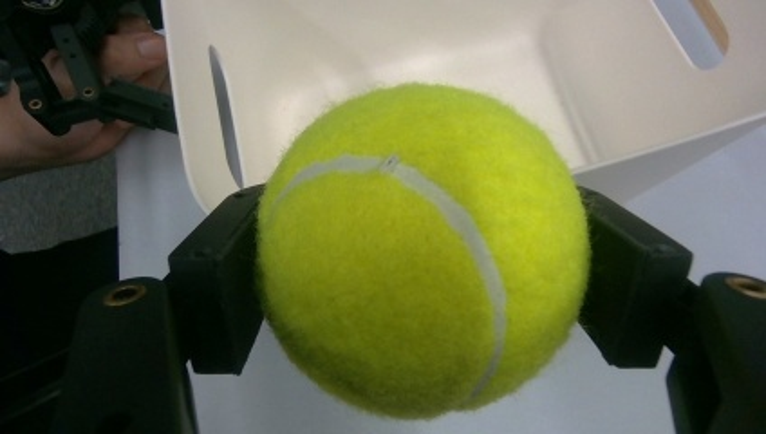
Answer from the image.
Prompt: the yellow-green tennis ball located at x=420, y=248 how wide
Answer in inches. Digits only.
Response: 2.5

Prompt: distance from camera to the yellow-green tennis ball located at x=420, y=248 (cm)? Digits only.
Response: 6.2

